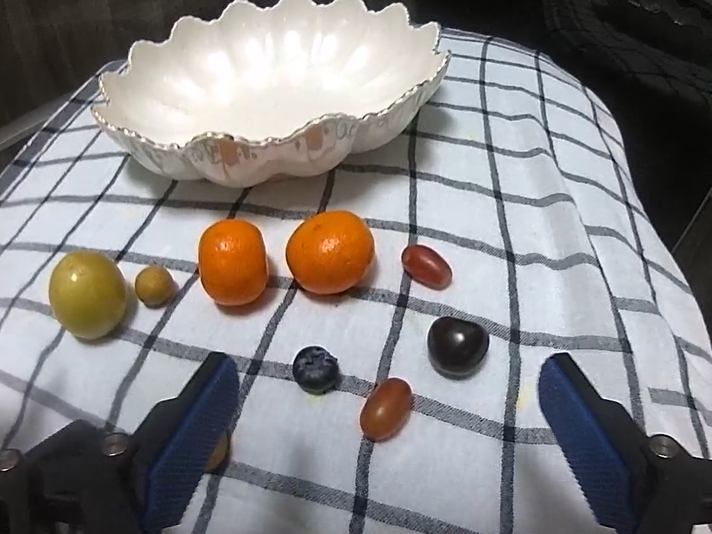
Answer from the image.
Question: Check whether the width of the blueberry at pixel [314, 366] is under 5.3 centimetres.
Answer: Yes

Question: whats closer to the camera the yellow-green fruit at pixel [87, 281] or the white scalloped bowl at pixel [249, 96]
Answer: yellow-green fruit

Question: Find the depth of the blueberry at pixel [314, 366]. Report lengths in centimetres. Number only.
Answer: 18.4

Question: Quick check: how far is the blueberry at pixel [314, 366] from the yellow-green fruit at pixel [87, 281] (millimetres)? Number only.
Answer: 125

